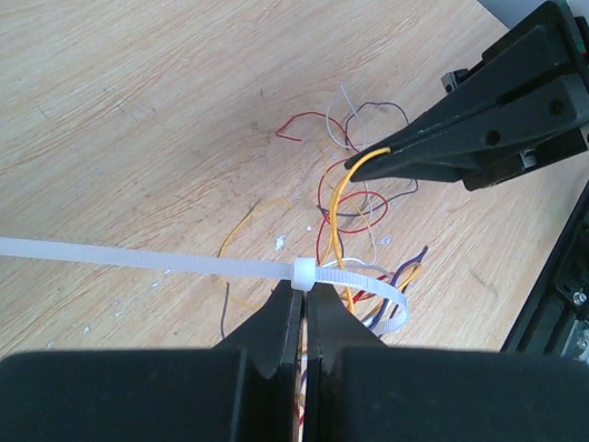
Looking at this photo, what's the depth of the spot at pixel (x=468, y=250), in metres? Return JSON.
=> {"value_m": 0.486}
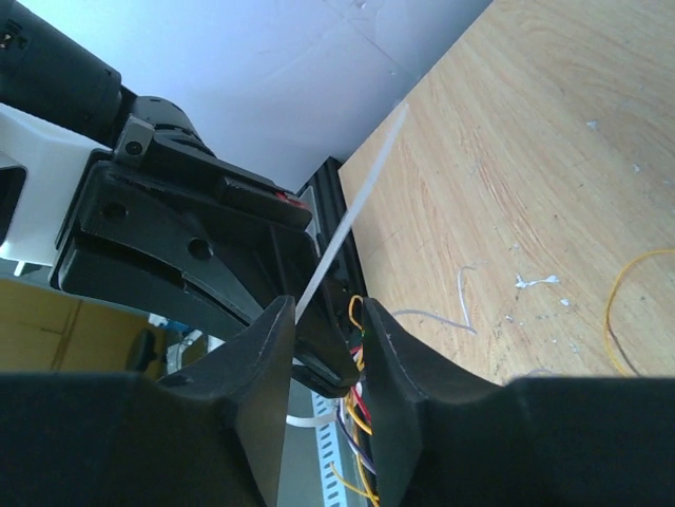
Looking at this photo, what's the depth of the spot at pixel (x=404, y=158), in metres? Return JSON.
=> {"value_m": 0.596}
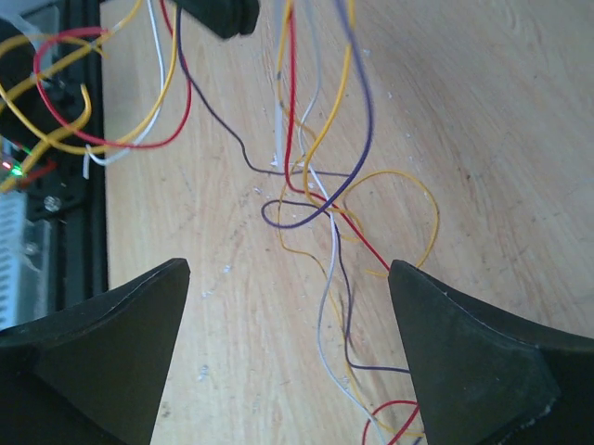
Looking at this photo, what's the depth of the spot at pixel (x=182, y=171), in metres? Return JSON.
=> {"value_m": 0.376}
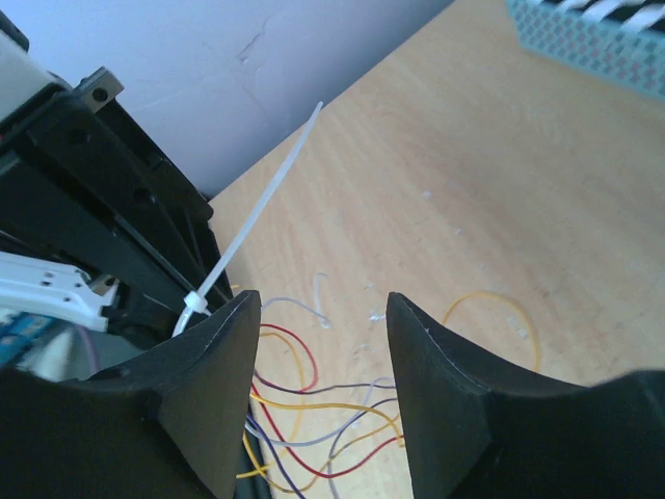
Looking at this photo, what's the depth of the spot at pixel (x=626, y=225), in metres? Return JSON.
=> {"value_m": 0.362}
